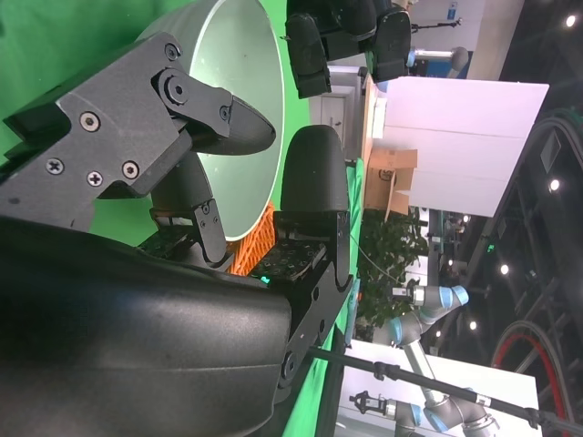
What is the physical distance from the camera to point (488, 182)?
8.424 feet

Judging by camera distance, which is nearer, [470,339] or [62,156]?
[62,156]

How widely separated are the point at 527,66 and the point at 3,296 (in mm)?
6065

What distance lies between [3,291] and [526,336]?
5683 millimetres

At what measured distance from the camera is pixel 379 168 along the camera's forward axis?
2.385 m

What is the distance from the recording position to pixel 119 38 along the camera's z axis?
274mm

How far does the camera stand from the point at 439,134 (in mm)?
2378

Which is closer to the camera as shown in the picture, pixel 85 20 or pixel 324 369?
pixel 85 20

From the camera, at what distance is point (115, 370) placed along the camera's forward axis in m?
0.068

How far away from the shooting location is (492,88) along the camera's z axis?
210.2cm

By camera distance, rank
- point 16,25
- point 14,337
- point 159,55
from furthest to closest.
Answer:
point 16,25 → point 159,55 → point 14,337

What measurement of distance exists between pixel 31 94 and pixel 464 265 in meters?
6.202

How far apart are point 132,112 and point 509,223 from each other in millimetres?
6103

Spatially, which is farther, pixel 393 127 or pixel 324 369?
pixel 393 127

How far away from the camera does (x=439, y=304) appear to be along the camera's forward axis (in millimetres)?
1272

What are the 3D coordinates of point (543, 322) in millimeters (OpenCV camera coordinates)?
(3073, 1307, 4342)

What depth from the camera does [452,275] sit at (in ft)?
18.651

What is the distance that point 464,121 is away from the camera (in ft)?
7.479

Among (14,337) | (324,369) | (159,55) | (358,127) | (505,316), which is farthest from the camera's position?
(505,316)

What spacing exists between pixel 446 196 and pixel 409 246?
83.64 inches

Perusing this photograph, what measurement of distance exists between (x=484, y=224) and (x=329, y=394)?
199.69 inches

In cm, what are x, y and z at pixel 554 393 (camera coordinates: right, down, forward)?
(291.3, 198.8, 394.5)

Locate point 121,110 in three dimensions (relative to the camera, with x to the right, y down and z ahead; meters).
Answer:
(-0.048, -0.029, 0.096)
